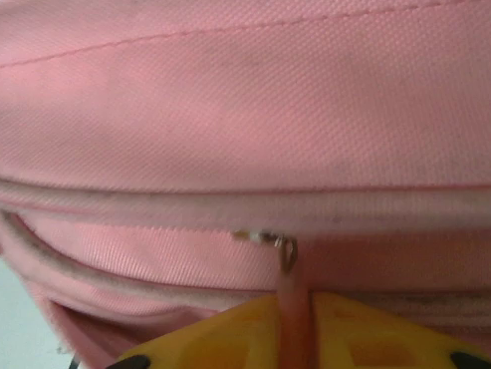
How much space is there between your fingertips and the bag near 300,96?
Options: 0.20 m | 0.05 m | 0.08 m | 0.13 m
0.05 m
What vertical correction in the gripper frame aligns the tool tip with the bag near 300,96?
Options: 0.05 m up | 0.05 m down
0.05 m up
